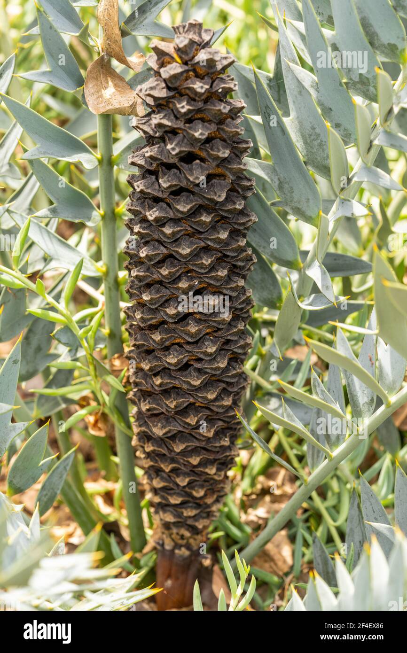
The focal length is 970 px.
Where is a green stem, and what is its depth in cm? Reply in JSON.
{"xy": [117, 324], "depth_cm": 76.9}
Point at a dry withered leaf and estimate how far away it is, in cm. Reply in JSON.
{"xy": [110, 90], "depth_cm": 67.2}
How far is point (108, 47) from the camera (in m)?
0.67
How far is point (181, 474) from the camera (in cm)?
72.3
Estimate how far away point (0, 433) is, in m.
0.66
